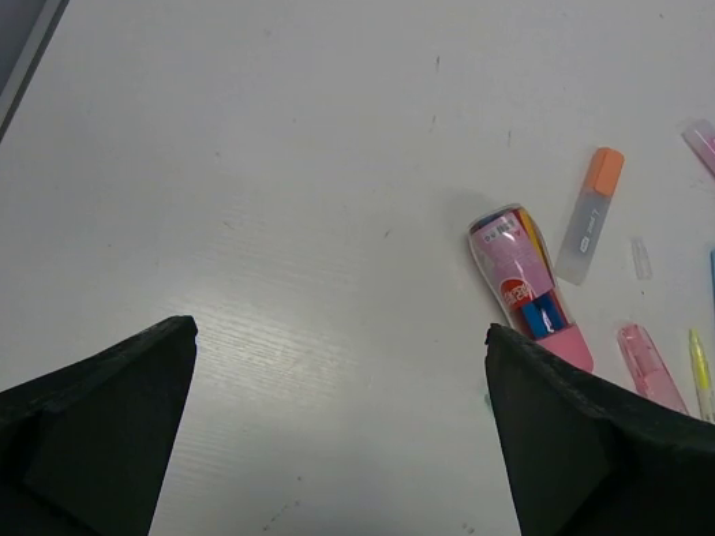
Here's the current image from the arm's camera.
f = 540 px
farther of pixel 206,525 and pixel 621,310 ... pixel 621,310
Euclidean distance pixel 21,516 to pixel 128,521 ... 4 centimetres
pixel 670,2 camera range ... 49 centimetres
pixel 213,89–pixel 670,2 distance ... 42 centimetres
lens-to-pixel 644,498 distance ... 6 centimetres
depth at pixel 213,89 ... 42 centimetres
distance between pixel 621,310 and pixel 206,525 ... 33 centimetres
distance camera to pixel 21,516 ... 7 centimetres
